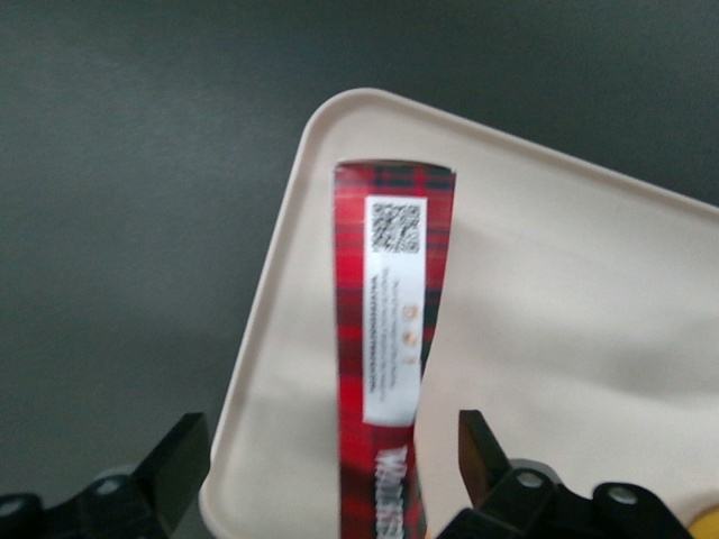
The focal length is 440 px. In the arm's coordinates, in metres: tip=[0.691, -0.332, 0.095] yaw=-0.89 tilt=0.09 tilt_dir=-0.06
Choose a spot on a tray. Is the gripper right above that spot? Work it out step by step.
Tray: pixel (562, 326)
Going straight down, the gripper lands at: (330, 414)
Gap right in the image ≈ 0.136 m
Gap up in the image ≈ 0.011 m
Image right, in the arm's axes = (cos(yaw), sin(yaw)) = (cos(-0.89), sin(-0.89)) = (0.629, -0.777)
Image up, in the arm's axes = (-sin(yaw), cos(yaw)) = (0.777, 0.629)
Move = gap right * image right + gap up * image up = 0.136 * (0.629, -0.777) + 0.011 * (0.777, 0.629) = (0.094, -0.099) m
Target = tip + move = (0.691, -0.332) + (0.094, -0.099) = (0.785, -0.431) m
Distance to move = sqrt(0.094^2 + (-0.099)^2) = 0.137 m
Lined up (within 0.02 m)? 0.137 >= 0.02, so no
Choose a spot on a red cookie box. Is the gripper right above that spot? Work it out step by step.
Red cookie box: pixel (388, 383)
Going straight down, the gripper lands at: (330, 414)
Gap right in the image ≈ 0.017 m
Gap up in the image ≈ 0.023 m
Image right, in the arm's axes = (cos(yaw), sin(yaw)) = (cos(-0.89), sin(-0.89)) = (0.629, -0.777)
Image up, in the arm's axes = (-sin(yaw), cos(yaw)) = (0.777, 0.629)
Move = gap right * image right + gap up * image up = 0.017 * (0.629, -0.777) + 0.023 * (0.777, 0.629) = (0.029, 0.001) m
Target = tip + move = (0.691, -0.332) + (0.029, 0.001) = (0.720, -0.331) m
Distance to move = sqrt(0.029^2 + 0.001^2) = 0.029 m
Lined up (within 0.02 m)? 0.029 >= 0.02, so no
